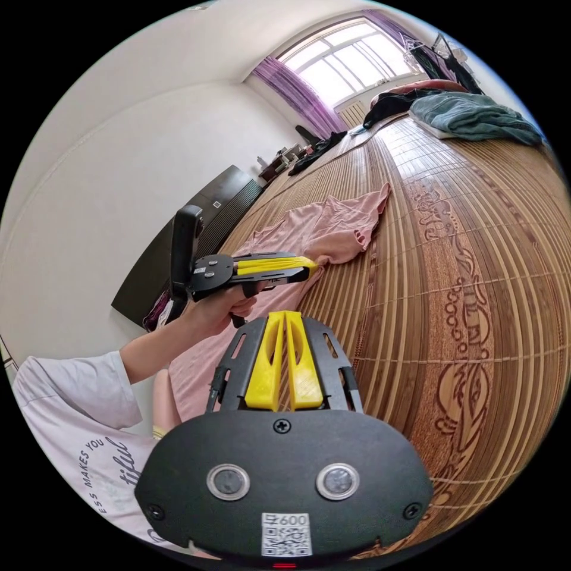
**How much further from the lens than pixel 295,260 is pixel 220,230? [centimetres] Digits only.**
156.4

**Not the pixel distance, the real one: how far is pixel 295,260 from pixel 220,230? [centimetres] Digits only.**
186.5

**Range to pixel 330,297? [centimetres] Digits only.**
23.2

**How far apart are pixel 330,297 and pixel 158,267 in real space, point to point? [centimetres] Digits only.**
173.7

